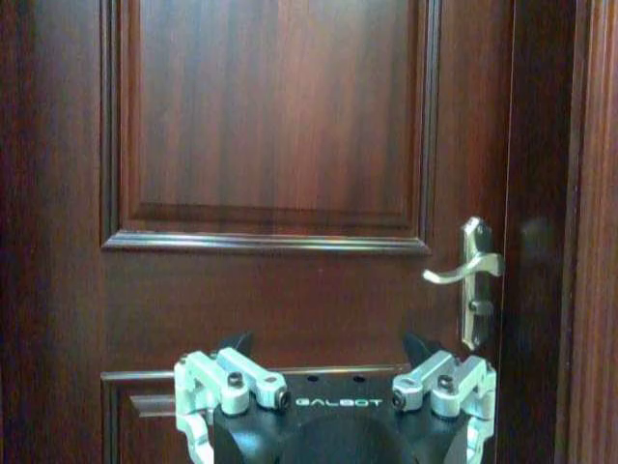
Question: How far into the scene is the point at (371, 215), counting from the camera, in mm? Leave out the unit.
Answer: 460

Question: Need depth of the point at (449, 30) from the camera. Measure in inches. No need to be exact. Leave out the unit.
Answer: 18

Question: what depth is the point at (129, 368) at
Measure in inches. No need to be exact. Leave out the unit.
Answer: 17

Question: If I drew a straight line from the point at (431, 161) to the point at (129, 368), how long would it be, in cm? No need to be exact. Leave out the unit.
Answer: 48

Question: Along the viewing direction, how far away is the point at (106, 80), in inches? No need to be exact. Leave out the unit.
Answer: 16

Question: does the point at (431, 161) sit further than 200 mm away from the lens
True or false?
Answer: True

